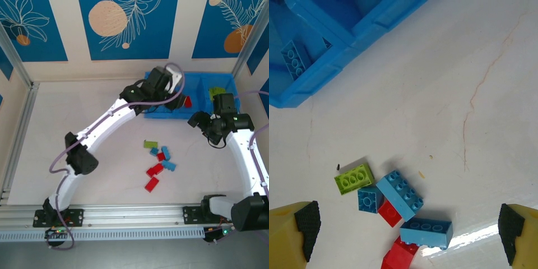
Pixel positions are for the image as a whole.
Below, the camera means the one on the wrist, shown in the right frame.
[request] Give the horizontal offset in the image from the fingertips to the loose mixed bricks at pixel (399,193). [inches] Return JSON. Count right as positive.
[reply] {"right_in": -0.5}
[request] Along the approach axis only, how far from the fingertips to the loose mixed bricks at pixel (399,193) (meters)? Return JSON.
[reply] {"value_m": 0.152}
